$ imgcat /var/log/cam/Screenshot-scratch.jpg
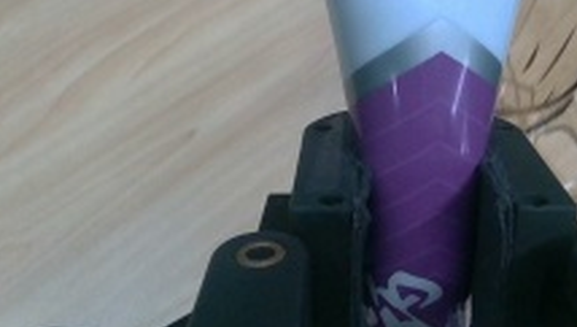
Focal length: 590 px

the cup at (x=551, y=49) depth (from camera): 228 mm
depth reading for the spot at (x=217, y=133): 305 mm
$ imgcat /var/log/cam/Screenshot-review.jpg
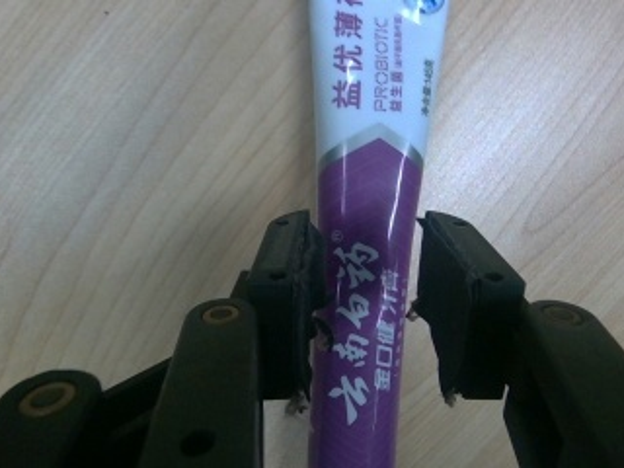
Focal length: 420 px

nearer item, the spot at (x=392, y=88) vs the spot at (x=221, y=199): The spot at (x=392, y=88)
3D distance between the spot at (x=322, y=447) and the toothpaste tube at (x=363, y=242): 67 mm
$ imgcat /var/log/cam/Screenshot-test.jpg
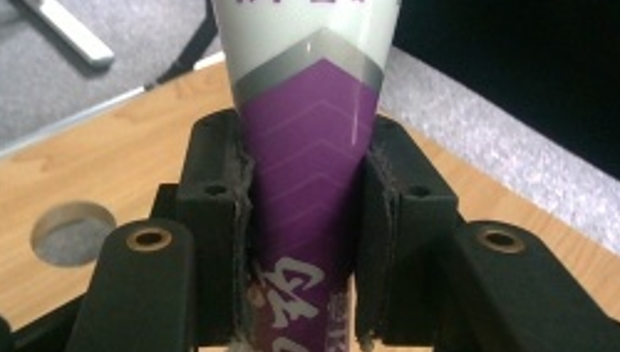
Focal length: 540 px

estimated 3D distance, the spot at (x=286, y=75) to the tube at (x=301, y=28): 7 mm
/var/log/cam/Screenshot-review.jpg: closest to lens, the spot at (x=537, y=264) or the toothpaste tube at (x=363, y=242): The toothpaste tube at (x=363, y=242)
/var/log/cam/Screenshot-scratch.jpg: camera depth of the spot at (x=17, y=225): 294 mm
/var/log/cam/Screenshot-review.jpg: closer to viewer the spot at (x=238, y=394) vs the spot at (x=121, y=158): The spot at (x=238, y=394)
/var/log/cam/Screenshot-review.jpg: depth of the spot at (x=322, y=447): 133 mm
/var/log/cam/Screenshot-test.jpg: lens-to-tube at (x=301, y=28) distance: 80 mm
